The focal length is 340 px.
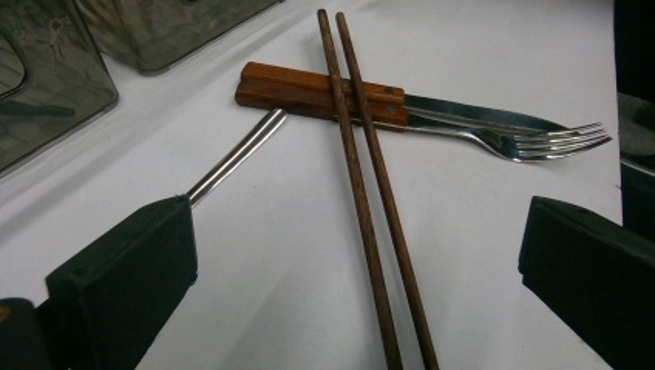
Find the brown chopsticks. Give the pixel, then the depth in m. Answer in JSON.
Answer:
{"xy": [359, 185], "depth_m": 0.154}

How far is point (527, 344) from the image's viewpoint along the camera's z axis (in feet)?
0.398

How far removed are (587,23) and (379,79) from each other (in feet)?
0.792

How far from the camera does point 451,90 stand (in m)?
0.220

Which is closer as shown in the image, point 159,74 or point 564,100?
point 159,74

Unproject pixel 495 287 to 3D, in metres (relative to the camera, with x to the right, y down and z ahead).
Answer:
(0.068, 0.042, 0.134)

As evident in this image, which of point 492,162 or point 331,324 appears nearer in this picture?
point 331,324

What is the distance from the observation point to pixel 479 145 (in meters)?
0.187

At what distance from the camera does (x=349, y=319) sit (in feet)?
0.399

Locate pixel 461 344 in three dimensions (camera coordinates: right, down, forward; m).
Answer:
(0.049, 0.058, 0.119)

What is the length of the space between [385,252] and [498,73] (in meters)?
0.176

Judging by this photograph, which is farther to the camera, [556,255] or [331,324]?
[331,324]

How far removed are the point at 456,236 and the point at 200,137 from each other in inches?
5.28

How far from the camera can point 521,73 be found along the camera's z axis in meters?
0.242

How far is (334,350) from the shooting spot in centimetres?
11.4

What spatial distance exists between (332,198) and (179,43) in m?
0.140

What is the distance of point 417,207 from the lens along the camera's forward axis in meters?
0.157

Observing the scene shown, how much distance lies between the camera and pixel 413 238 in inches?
5.74
